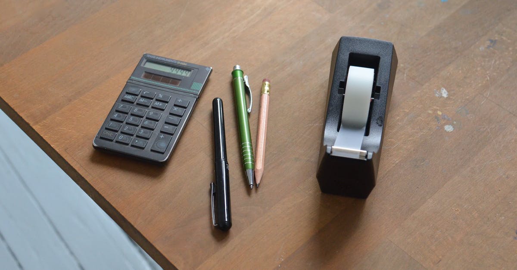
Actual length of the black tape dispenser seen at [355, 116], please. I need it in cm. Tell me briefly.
Around 14.2 cm, longest side.

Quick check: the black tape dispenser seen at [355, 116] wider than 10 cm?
no

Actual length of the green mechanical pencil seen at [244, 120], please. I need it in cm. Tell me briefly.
Probably 12.2 cm.

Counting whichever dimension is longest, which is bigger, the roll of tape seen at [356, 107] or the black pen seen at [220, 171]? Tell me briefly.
The black pen, at its longest.

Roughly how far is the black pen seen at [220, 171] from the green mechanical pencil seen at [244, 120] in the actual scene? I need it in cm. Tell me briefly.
Just about 6.2 cm.

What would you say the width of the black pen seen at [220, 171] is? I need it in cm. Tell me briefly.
Something like 1.1 cm.

